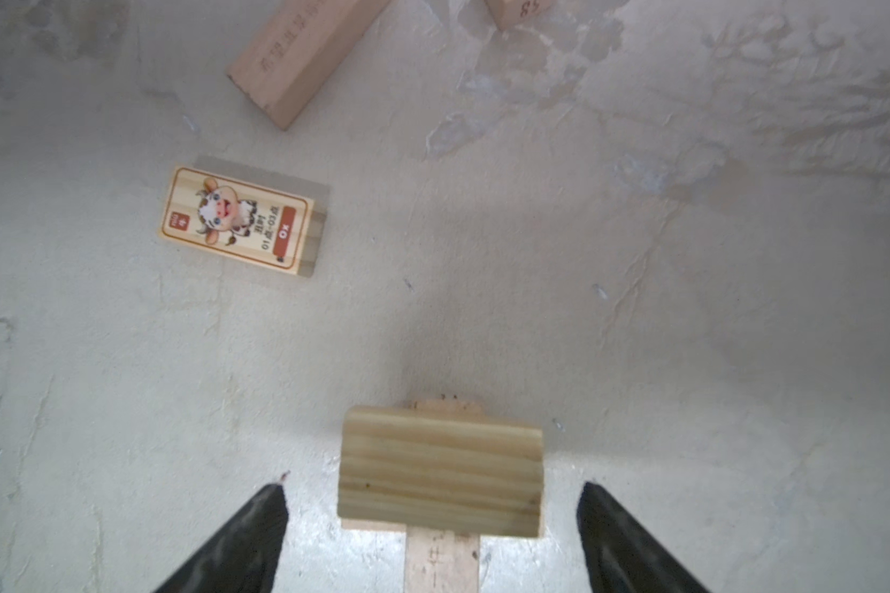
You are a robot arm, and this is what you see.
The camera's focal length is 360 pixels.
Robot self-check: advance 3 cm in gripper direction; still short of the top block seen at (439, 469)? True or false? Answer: False
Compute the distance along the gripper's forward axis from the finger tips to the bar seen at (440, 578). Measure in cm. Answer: 0.7 cm
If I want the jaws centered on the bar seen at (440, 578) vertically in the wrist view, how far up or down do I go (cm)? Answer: 4.1 cm down
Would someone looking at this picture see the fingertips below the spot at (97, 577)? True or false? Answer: False
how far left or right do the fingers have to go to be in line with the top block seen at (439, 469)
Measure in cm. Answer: 0.3 cm right
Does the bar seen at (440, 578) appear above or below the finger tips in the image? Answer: Below
